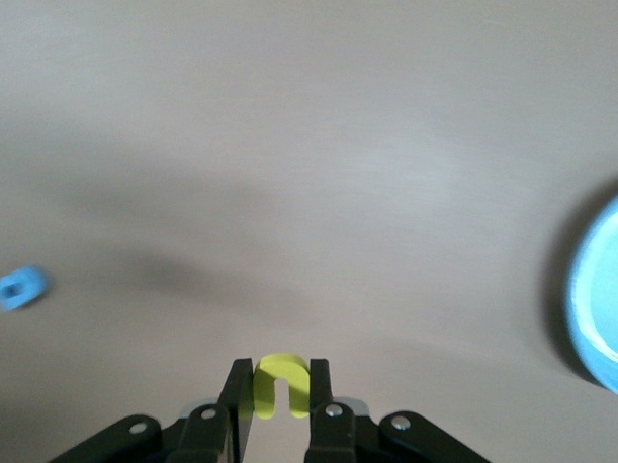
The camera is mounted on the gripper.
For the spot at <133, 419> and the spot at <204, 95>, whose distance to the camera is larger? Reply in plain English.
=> Looks like the spot at <204, 95>.
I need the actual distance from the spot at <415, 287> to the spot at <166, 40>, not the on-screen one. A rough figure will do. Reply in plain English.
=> About 26 cm.
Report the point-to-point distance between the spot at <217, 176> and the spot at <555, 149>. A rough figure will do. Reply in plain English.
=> Approximately 26 cm.
